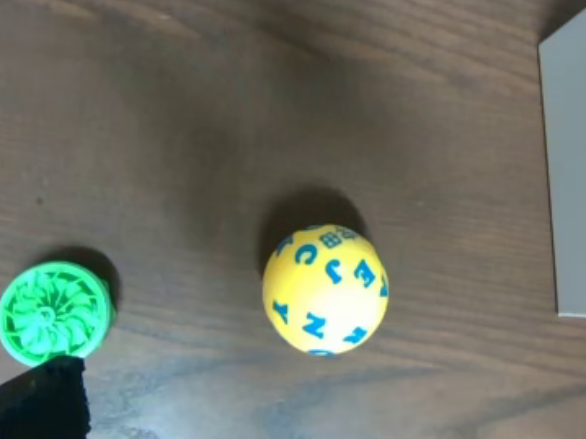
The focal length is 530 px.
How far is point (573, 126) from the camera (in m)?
0.325
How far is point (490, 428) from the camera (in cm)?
31.8
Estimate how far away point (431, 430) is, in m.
0.311
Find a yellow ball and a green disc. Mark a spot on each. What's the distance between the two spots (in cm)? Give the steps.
Yellow ball: pixel (325, 286), depth ≈ 25.0 cm
Green disc: pixel (54, 319), depth ≈ 25.5 cm
Gap across the image ≈ 13.2 cm
Depth gap = 25.5 - 25.0 = 0.5 cm
Total distance = sqrt(gap across the image^2 + depth gap^2) = sqrt(13.2^2 + 0.5^2) = 13.2 cm
